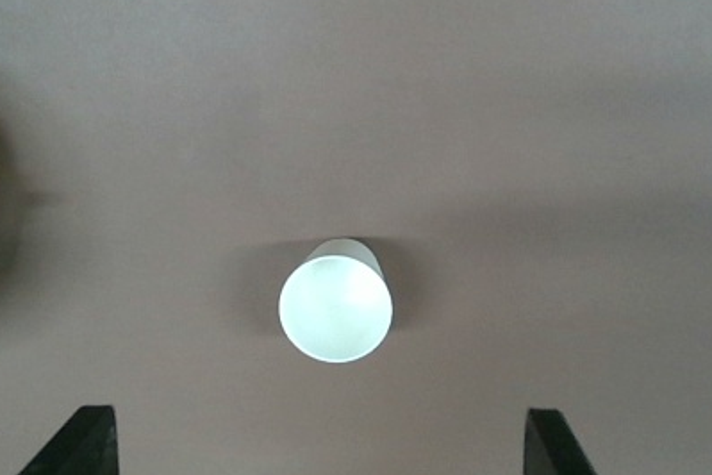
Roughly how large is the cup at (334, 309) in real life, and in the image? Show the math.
Real size ≈ 8.0 cm
Edges: (297, 347), (379, 265)
Apparent size = √((379 − 297)² + (347 − 265)²) = 116 px
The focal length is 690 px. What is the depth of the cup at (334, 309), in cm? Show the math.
Distance = focal length × real size ÷ apparent size = 690 × 8.0 ÷ 116 = 47.6 cm
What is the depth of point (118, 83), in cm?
52.7
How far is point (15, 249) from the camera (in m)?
0.556
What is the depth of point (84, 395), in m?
0.580
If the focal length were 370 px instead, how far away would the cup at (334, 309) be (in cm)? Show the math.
Distance = focal length × real size ÷ apparent size = 370 × 8.0 ÷ 116 = 25.5 cm
